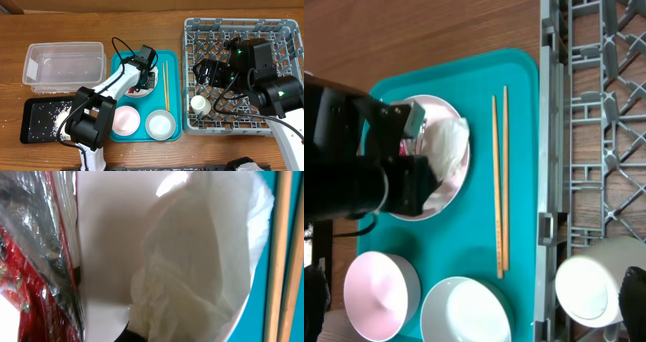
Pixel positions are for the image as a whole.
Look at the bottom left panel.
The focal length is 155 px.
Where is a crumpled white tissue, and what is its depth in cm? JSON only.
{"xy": [199, 266], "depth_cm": 10.0}
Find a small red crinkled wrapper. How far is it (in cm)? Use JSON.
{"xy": [33, 266], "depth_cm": 9.5}
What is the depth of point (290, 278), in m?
0.112
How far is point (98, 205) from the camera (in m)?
0.096
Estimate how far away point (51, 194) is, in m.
0.087
